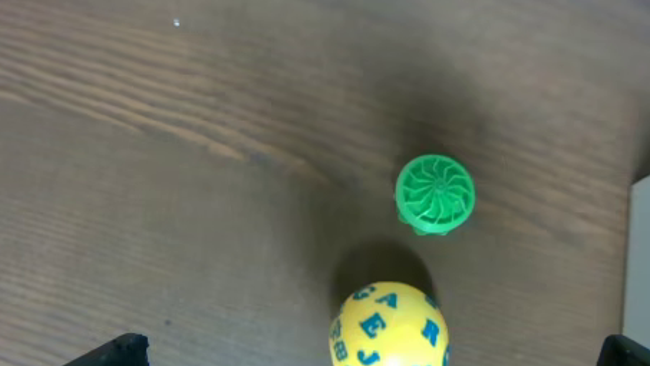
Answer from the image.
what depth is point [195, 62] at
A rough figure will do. Roughly 0.36 metres.
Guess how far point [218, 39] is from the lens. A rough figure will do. Roughly 0.36 metres.
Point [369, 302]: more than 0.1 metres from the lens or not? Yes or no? Yes.
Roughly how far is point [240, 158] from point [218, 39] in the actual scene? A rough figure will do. Roughly 0.10 metres.
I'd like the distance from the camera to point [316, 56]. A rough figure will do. Roughly 0.36 metres.
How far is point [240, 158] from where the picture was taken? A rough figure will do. Roughly 0.33 metres.
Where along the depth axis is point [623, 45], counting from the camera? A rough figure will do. Roughly 0.37 metres.
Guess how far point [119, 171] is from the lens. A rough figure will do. Roughly 0.33 metres.
